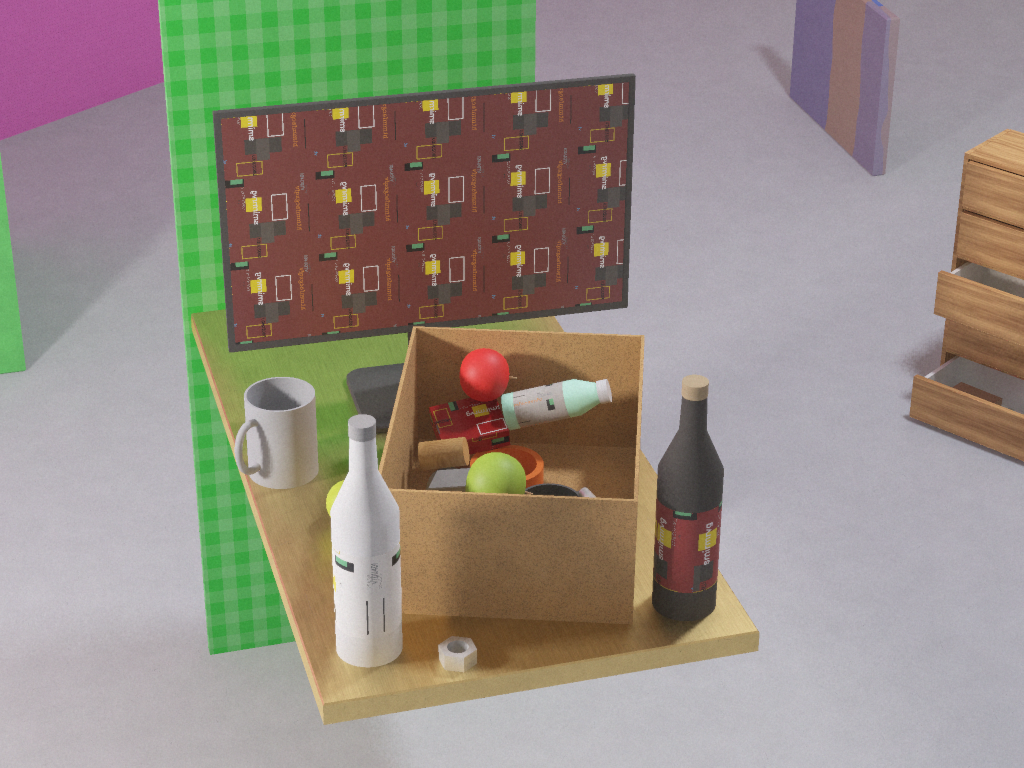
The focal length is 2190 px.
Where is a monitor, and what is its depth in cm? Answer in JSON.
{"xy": [423, 214], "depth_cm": 288.5}
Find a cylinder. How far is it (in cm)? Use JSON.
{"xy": [443, 453], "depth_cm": 272.9}
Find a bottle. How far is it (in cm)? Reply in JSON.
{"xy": [366, 557], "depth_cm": 241.0}
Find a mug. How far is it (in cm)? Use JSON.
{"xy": [279, 433], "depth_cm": 277.3}
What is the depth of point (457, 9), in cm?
312.4
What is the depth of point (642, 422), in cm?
419.3
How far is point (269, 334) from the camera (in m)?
2.914
